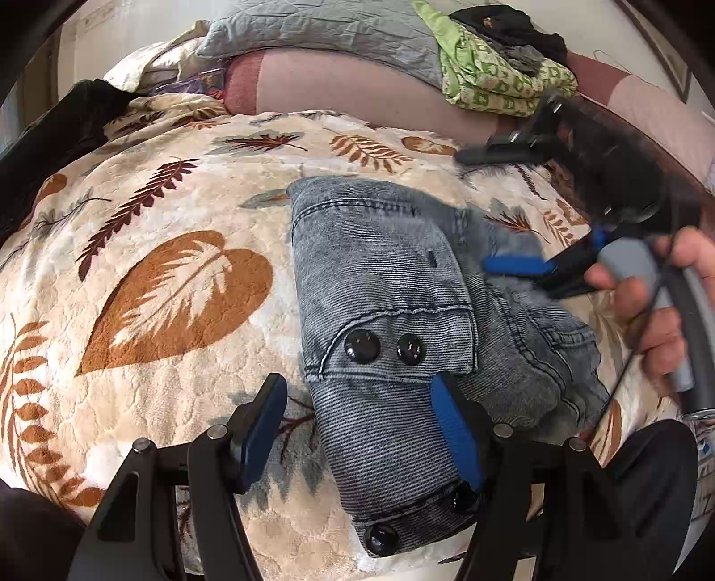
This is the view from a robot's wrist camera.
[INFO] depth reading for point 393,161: 34 cm
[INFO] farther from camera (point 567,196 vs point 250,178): Point 567,196
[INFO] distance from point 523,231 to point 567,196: 45 cm
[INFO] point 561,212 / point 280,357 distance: 60 cm
